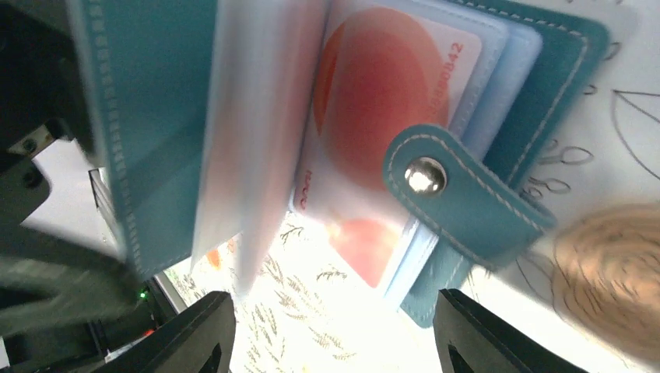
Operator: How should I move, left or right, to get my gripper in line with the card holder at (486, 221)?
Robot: In the photo, the card holder at (486, 221) is found to the right of the gripper.
